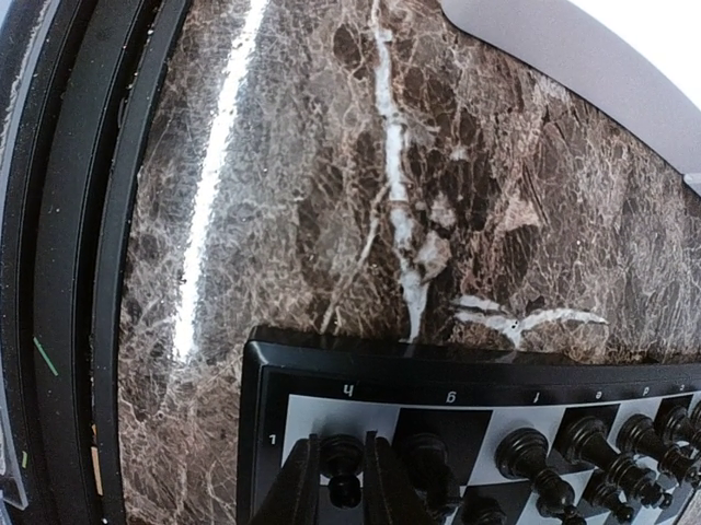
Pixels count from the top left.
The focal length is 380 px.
please estimate depth for the surface at (x=467, y=203)
I need it in mm.
Answer: 115 millimetres.
Between the surface at (x=567, y=20) and the surface at (x=578, y=189), what's the distance, in mm?
Answer: 63 millimetres.
What distance separates the surface at (x=386, y=212) from the camera, in mm?
Answer: 113 millimetres.
What depth does the camera see the surface at (x=37, y=303) at, in mm?
Answer: 107 millimetres.
Is distance camera to the surface at (x=136, y=114) smaller than 80 millimetres?
Answer: No.
What's the depth to the surface at (x=226, y=497), in mm?
Answer: 122 millimetres.
Distance from camera to the surface at (x=567, y=20): does it exceed 40 millimetres?
Answer: Yes.
please estimate depth for the surface at (x=578, y=189)
I need it in mm.
Answer: 118 millimetres.
